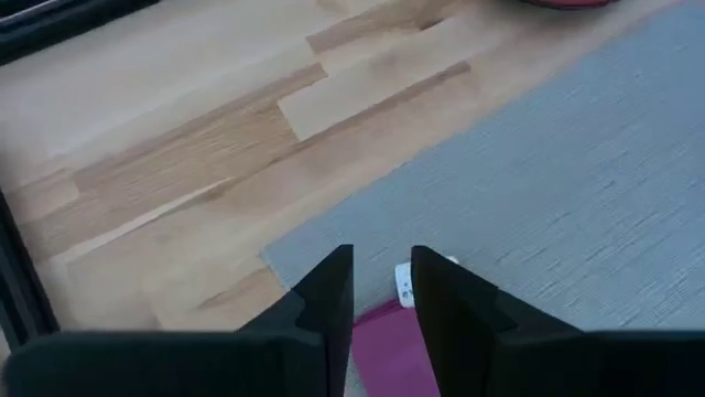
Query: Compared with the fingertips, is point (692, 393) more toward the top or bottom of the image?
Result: bottom
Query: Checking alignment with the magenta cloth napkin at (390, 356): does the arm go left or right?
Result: right
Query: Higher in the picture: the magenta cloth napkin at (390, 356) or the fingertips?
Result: the fingertips
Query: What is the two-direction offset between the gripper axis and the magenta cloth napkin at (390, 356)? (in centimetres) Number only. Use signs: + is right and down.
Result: [1.7, 15.3]
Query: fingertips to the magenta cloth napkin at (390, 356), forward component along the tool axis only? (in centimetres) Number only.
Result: 12.4
